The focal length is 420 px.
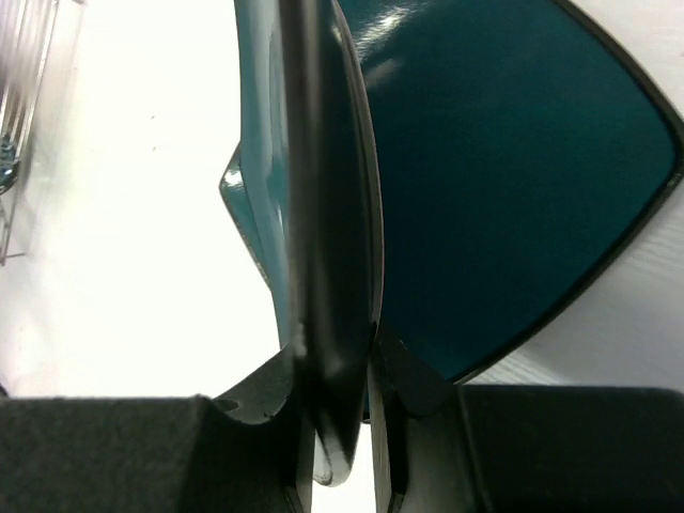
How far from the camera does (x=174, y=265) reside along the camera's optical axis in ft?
1.117

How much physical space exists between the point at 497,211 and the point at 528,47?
0.060 m

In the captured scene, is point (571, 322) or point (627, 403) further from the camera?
point (571, 322)

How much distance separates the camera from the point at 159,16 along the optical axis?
340 millimetres

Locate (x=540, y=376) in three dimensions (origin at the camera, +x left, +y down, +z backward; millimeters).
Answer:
(-79, 48, -170)

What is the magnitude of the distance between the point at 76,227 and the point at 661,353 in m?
0.526

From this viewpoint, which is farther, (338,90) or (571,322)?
(571,322)

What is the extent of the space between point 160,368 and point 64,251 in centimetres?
23.7

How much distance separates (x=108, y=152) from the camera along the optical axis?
40.8cm

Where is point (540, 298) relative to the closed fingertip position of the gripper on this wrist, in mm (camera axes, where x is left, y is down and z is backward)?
(-74, -9, -7)

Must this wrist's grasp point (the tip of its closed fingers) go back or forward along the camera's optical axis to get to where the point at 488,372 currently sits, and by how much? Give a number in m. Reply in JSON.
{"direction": "forward", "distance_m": 0.034}

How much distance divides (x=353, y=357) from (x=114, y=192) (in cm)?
38.2

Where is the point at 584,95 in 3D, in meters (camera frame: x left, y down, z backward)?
(-0.080, -0.055, -0.140)

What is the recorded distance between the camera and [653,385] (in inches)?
5.75

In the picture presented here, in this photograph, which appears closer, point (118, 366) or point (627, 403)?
point (627, 403)

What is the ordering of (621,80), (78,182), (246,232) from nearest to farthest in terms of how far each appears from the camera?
(621,80) → (246,232) → (78,182)

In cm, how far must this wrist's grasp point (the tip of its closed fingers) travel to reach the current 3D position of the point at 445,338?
5.3

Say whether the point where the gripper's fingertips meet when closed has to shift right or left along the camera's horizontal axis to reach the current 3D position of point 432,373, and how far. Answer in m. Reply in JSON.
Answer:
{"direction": "right", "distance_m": 0.021}

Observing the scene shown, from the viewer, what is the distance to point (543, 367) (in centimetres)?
16.9

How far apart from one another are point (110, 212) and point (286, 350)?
0.383 meters

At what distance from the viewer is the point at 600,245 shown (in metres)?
0.144

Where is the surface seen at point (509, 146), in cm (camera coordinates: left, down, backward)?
(-6.2, -4.3, -15.9)

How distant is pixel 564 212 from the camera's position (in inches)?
5.86

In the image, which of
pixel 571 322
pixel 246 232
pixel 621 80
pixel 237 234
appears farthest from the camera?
pixel 237 234

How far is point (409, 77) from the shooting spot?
182 mm

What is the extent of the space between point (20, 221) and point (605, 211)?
702mm

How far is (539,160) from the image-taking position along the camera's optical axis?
152mm
